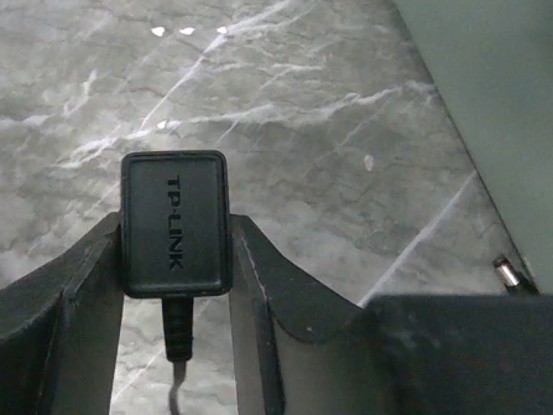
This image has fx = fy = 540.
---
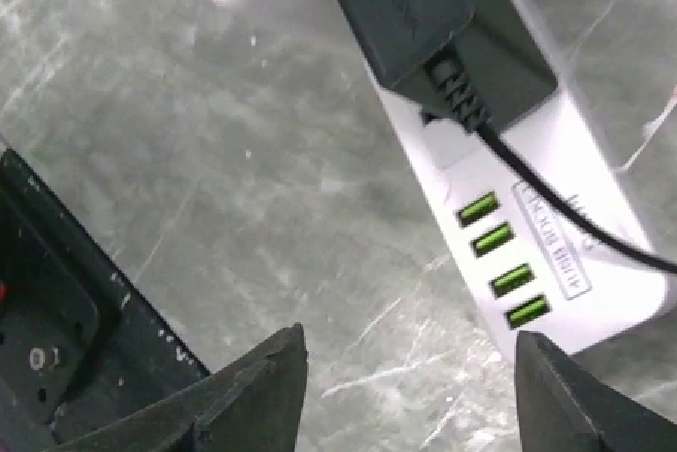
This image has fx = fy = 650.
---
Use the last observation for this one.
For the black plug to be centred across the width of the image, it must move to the left.
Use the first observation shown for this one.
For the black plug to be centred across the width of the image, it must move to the right.
